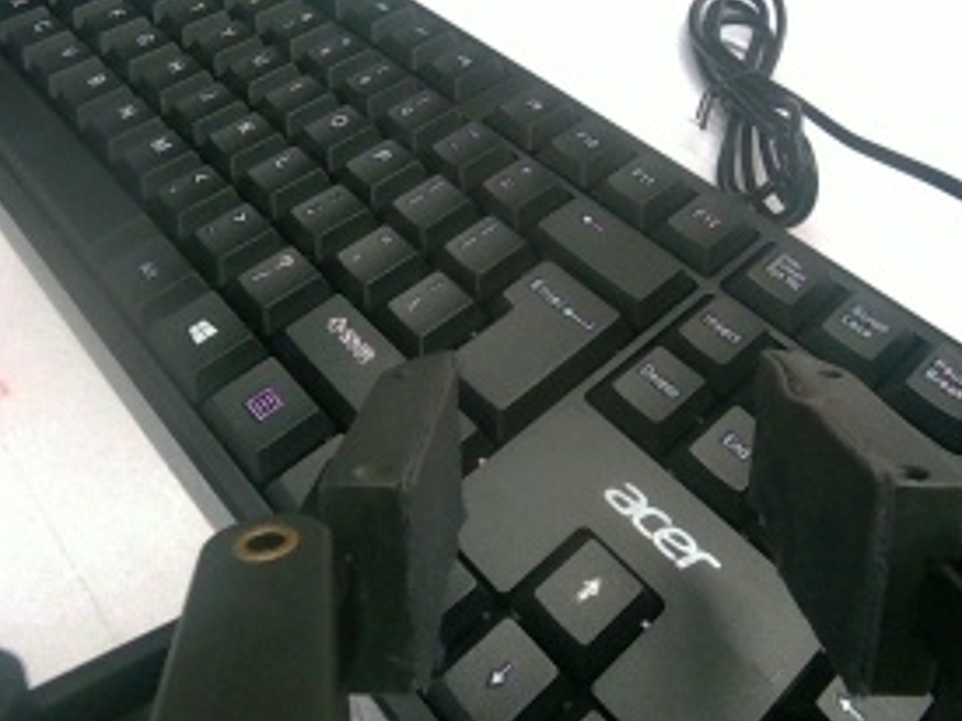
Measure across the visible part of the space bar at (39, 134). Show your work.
Actual span: about 1.7 cm
Endpoints: (9, 162), (58, 118)
Span in the image = sqrt((58 - 9)^2 + (162 - 118)^2) = 66 px
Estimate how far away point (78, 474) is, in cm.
15.6
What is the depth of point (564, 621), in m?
0.12
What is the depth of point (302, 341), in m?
0.15
